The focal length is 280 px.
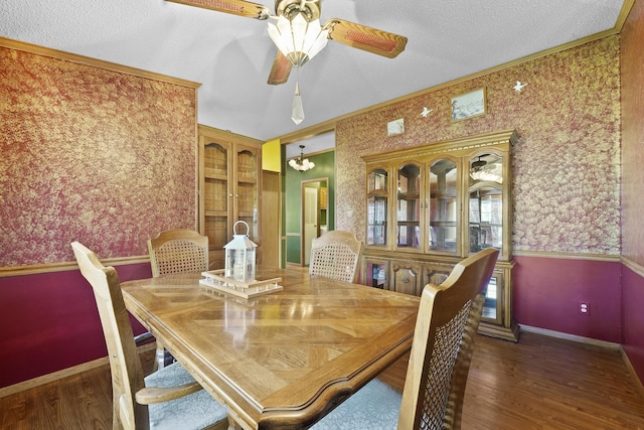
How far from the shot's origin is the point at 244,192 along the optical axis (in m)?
3.59

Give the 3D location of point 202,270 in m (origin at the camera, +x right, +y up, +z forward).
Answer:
(-0.95, -0.44, 2.21)

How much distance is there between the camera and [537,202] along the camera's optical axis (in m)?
2.64

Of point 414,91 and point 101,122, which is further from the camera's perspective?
point 414,91

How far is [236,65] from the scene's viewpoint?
2.69 metres

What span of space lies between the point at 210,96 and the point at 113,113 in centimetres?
113

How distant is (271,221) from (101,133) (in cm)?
374

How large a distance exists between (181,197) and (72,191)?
85 cm

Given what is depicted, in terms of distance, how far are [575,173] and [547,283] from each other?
1.03 metres

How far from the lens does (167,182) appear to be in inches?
111

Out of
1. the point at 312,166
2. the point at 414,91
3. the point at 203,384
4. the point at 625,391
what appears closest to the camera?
the point at 203,384

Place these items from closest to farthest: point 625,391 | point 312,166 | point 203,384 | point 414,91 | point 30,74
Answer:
point 203,384 → point 625,391 → point 30,74 → point 414,91 → point 312,166

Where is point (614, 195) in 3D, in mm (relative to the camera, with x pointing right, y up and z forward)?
(2453, 160, 2312)

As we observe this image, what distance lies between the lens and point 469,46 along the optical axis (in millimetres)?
2461

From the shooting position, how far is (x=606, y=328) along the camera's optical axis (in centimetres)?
234

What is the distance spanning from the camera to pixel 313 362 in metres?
0.76

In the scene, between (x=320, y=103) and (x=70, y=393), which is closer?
(x=70, y=393)

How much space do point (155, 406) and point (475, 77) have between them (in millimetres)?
3700

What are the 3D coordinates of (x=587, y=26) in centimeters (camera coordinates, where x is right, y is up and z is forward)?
(216, 154, 225)

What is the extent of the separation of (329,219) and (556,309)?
4289 millimetres

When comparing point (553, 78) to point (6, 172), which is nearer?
point (6, 172)

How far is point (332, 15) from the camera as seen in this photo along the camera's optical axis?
6.76 ft

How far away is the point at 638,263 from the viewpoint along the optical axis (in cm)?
185
